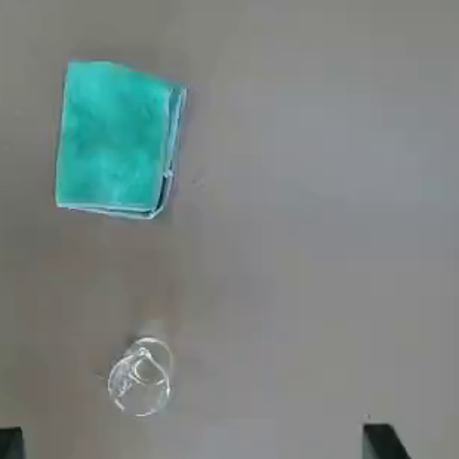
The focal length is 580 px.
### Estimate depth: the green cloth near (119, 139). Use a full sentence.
In camera coordinates, the green cloth near (119, 139) has a depth of 57.4cm.

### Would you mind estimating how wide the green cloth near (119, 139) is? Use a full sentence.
The green cloth near (119, 139) is approximately 12.0cm in width.

